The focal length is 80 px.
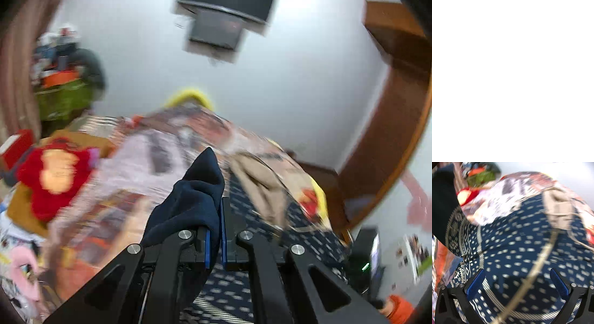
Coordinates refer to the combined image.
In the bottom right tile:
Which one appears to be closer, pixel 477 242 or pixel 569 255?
pixel 569 255

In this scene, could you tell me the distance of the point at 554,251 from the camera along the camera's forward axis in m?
0.188

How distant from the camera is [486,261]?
20.8 centimetres

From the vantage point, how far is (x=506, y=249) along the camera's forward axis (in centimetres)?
22.3

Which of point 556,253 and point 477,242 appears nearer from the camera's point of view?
point 556,253

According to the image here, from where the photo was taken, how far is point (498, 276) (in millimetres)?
177

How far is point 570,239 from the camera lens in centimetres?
17.8

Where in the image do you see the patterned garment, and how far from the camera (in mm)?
(529, 249), 207 mm

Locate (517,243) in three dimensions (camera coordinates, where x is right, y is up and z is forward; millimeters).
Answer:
(12, -1, 222)

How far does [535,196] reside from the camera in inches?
9.67

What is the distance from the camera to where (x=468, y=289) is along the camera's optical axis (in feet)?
0.195

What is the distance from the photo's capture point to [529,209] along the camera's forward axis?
0.225 m

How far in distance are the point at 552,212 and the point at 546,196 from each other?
0.290 ft

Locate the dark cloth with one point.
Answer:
[438,203]

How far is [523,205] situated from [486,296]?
11.10 inches

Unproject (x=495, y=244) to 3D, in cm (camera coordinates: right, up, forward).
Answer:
(-5.4, -0.4, 23.8)

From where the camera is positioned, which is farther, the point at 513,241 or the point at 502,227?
the point at 502,227

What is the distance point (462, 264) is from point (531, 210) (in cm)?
29.6

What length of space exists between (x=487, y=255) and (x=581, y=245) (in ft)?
0.932
